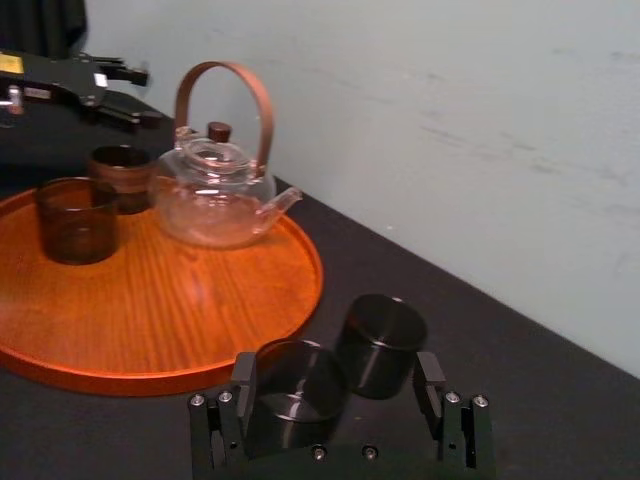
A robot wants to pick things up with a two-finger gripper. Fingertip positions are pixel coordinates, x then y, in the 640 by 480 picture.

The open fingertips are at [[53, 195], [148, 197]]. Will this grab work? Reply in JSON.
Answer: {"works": false, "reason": "misses"}

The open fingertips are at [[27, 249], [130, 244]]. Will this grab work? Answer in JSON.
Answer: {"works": false, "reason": "slips"}

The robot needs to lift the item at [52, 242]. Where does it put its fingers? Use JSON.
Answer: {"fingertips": [[22, 222], [129, 220]]}

